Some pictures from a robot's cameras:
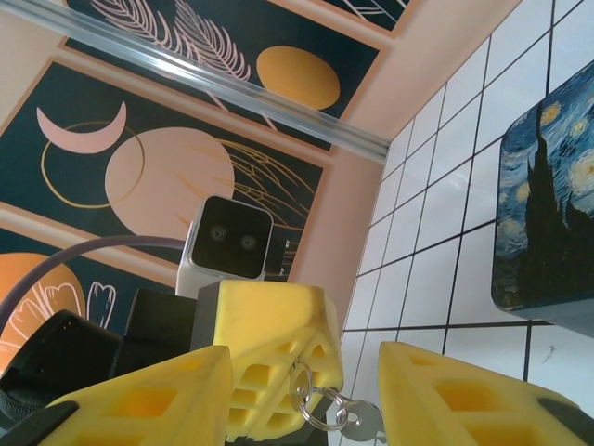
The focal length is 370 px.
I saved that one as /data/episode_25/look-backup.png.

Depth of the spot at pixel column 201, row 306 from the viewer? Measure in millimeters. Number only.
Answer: 145
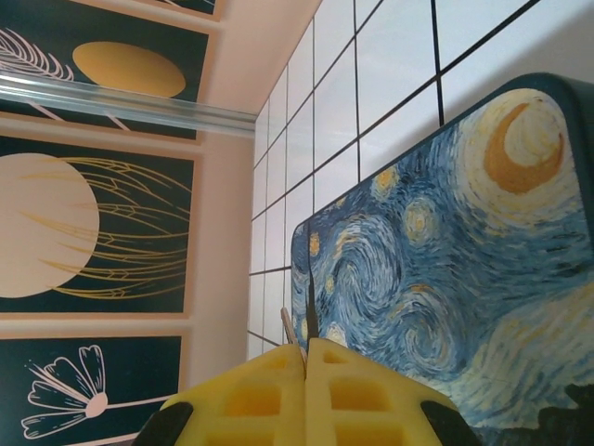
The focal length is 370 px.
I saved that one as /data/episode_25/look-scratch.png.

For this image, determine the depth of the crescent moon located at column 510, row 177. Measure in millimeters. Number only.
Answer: 83
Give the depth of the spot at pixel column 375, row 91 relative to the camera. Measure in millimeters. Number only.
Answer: 292
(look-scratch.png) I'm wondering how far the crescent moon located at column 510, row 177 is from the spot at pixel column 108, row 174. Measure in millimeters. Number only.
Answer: 742
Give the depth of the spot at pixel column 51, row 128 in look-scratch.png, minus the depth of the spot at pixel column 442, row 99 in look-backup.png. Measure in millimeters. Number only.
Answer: 94
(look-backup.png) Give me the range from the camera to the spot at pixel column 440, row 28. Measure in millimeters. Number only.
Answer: 547
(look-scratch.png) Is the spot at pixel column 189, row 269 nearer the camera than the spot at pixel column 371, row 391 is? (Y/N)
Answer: N
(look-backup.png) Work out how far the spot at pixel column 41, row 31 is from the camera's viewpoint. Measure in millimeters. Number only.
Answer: 766
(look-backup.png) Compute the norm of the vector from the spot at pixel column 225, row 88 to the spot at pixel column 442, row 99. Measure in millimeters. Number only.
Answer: 457
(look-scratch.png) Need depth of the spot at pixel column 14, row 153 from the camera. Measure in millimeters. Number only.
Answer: 647
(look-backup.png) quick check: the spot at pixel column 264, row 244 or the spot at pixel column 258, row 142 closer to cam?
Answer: spot at pixel column 264, row 244
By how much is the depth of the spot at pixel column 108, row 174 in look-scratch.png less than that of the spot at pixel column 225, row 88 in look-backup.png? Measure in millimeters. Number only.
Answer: 106
